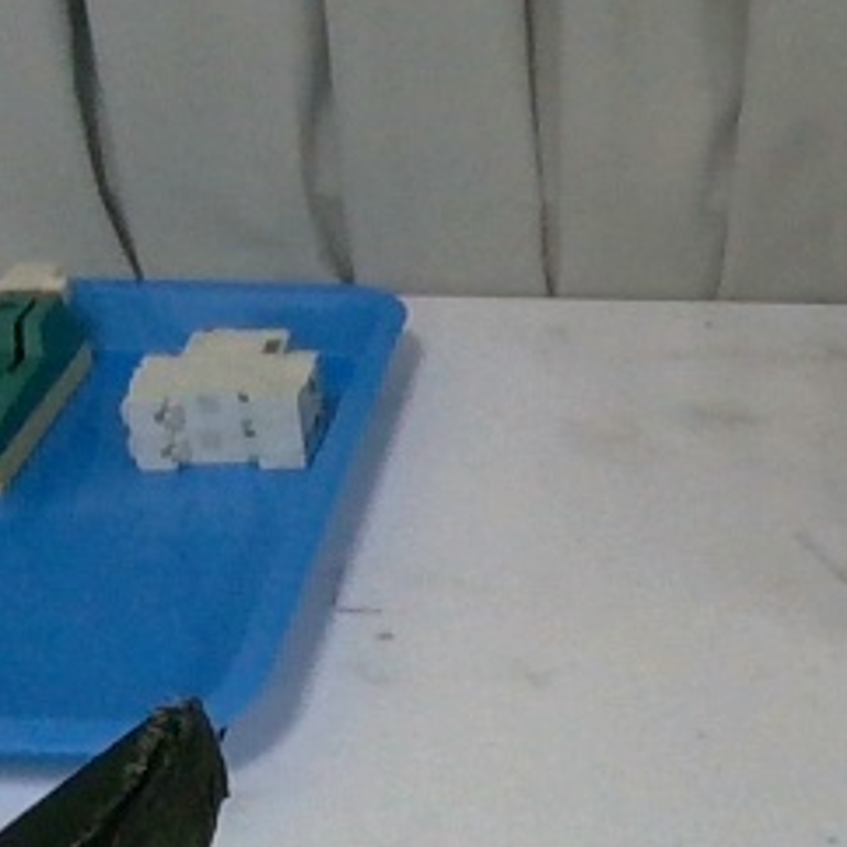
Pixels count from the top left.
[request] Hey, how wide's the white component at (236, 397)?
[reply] 8.2 centimetres
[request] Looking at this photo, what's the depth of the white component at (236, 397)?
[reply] 59.0 centimetres
